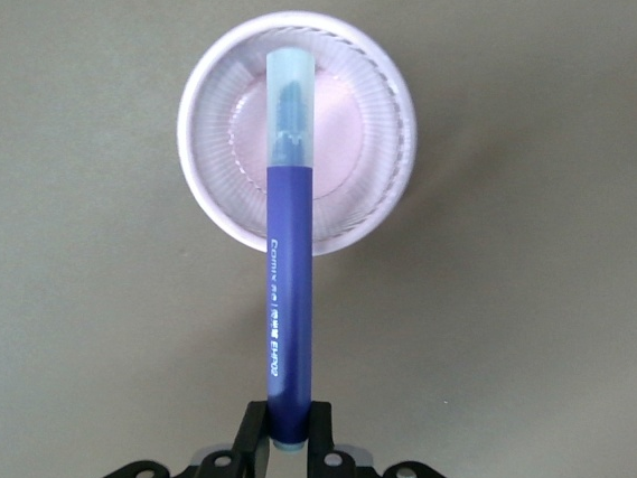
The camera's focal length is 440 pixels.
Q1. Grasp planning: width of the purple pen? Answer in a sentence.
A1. A gripper closing on the purple pen needs an opening of about 0.015 metres.

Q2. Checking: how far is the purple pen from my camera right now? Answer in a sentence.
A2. By my estimate, the purple pen is 0.141 metres from the camera.

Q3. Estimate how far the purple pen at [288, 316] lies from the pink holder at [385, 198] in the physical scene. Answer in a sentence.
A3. The segment joining the pink holder and the purple pen has a length of 0.067 metres.

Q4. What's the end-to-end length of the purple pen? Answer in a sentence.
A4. Based on the photo, the length of the purple pen is estimated at 0.130 metres.

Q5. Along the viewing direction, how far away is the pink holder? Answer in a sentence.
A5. The image puts the pink holder at a depth of 0.176 metres.

